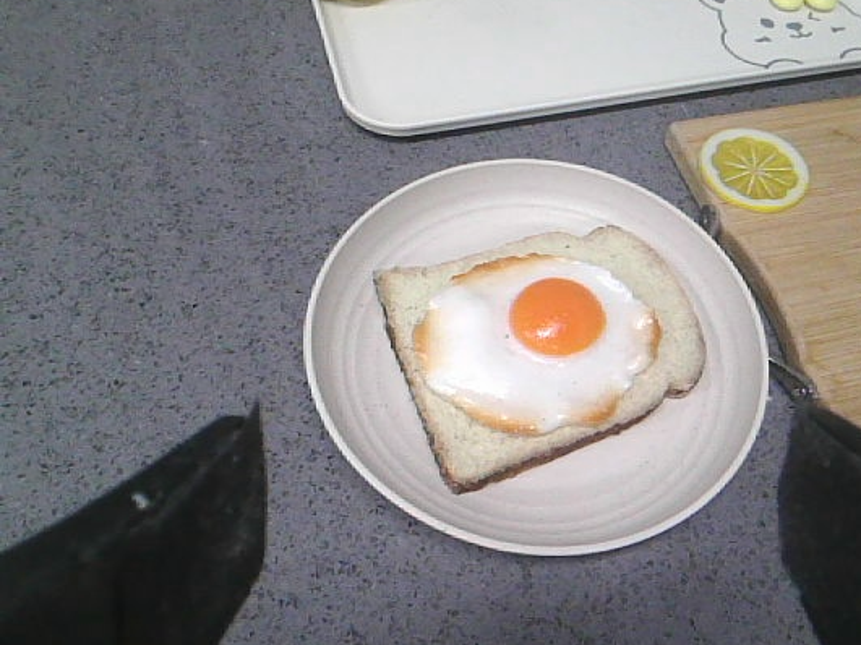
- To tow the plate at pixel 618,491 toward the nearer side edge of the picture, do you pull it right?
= yes
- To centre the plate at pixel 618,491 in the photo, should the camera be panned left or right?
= right
